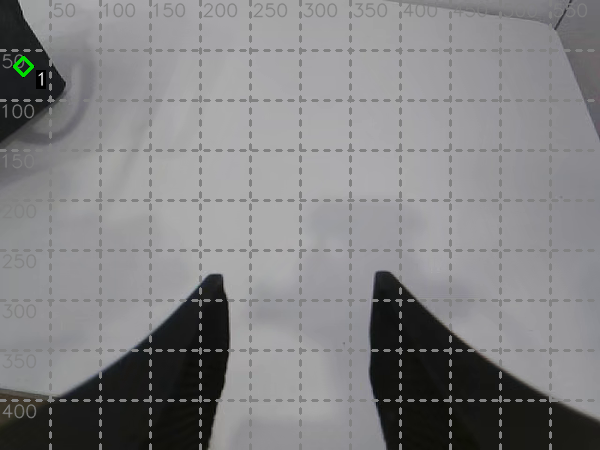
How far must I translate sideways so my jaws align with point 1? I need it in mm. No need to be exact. 255 to the left
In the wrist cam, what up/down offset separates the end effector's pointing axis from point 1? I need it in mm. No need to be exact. 13 up
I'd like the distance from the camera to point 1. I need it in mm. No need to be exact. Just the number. 444
